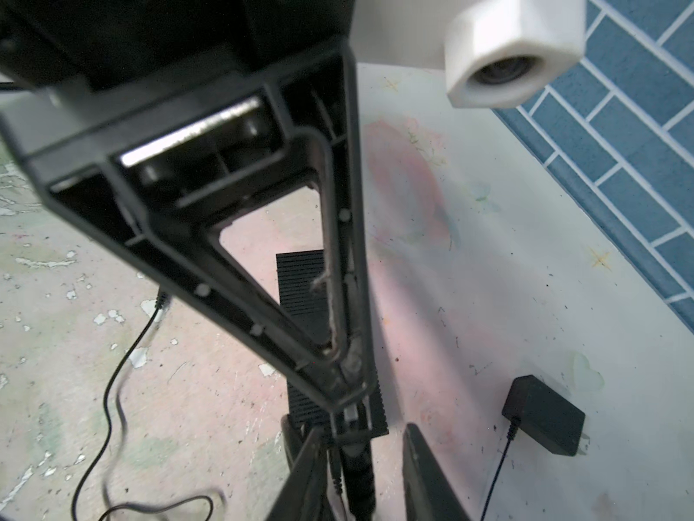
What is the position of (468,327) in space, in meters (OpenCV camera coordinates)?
(0.116, 0.060, 0.271)

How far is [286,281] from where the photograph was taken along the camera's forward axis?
0.791 ft

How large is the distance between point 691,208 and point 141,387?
0.541 metres

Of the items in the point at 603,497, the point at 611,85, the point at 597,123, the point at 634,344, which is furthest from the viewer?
the point at 597,123

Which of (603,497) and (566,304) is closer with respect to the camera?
(603,497)

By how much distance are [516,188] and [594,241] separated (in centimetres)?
10.6

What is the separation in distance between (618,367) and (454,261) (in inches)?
7.34

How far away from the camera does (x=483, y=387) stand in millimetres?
249

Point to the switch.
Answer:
[302,289]

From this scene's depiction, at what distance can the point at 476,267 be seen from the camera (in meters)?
0.302

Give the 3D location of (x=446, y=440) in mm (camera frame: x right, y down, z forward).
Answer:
(80, 135, 227)

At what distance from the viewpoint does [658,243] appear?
0.332 m

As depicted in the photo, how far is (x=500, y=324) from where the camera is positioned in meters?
0.277

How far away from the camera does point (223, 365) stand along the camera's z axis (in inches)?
9.08

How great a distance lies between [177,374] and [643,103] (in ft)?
1.678

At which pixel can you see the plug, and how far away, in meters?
[545, 417], 0.219 meters

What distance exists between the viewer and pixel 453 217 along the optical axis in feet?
1.071

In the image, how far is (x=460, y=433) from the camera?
23.0cm

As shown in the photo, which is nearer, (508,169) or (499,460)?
(499,460)
